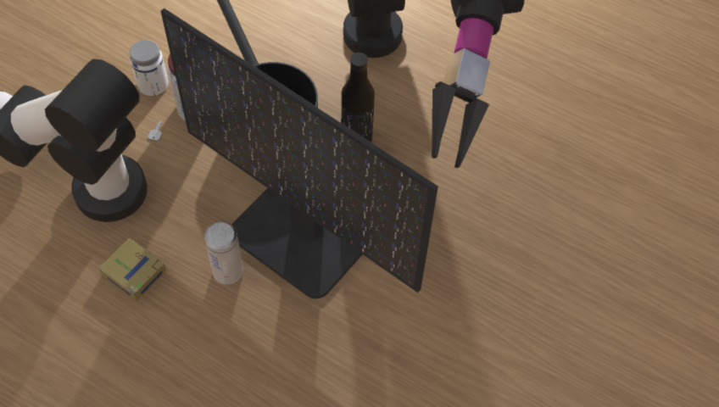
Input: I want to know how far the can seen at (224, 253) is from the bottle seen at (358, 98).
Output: 0.37 m
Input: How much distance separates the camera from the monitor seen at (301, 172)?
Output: 1.51 m
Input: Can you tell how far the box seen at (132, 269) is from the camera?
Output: 1.64 m
